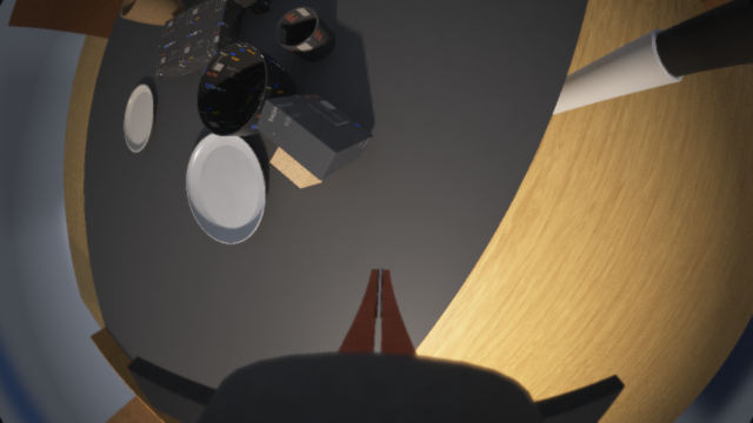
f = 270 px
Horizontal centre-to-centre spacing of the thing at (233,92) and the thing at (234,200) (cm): 15.5
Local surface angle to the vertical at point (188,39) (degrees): 90
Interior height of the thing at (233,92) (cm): 8.4
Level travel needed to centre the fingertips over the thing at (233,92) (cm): 24.4
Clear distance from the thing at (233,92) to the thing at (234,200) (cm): 1.7
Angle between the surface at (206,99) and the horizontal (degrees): 88
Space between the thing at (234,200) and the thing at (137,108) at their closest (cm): 16.1
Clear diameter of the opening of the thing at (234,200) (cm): 17.4
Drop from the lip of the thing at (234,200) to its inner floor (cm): 1.4
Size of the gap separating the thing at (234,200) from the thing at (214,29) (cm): 11.8
